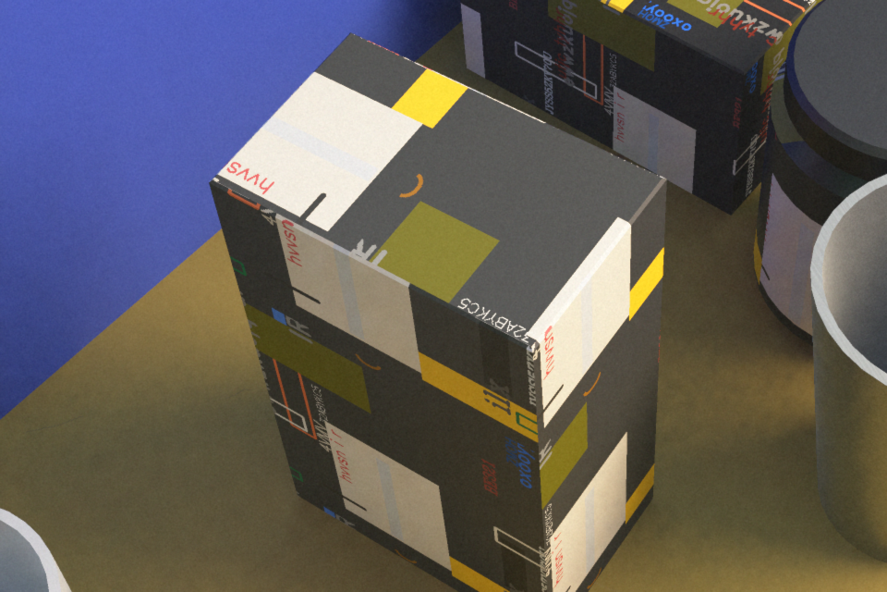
- Length of the straight line joining the box at [452, 320] and pixel [319, 433]? Tell me briefly.
- Somewhere around 11.2 centimetres.
- Give the depth of pixel [854, 140] relative to the camera. Tell me briefly.
- 49.8 centimetres.
- What's the straight distance from pixel [854, 140] over to pixel [601, 53]? Tell me briefly.
- About 12.4 centimetres.
- quick q: the box at [452, 320] under 65 centimetres from the cam?
- yep
- How far back from the lens is pixel [459, 419]? Tell me briefly.
- Its depth is about 44.9 centimetres.
- How far from the camera would you say pixel [319, 433] is? Tell me briefly.
- I'd estimate 51.3 centimetres.
- distance camera pixel [257, 494]
Tell me briefly.
- About 56.4 centimetres from the camera.
